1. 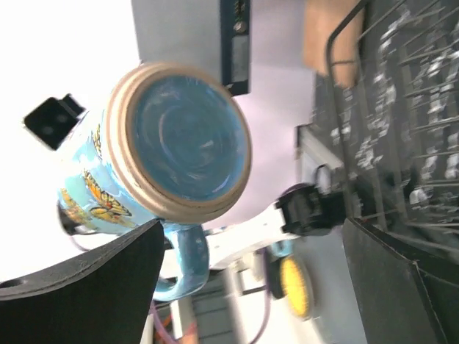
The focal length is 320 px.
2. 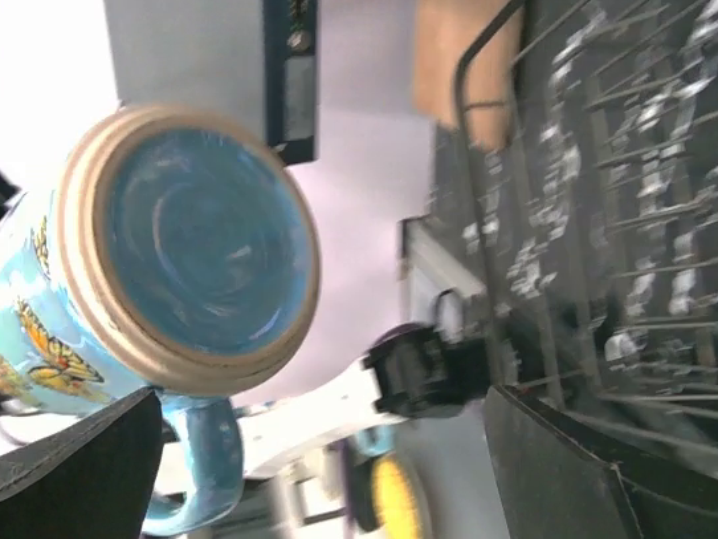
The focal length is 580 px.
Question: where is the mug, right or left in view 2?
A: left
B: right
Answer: A

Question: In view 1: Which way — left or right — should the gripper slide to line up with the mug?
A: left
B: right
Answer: A

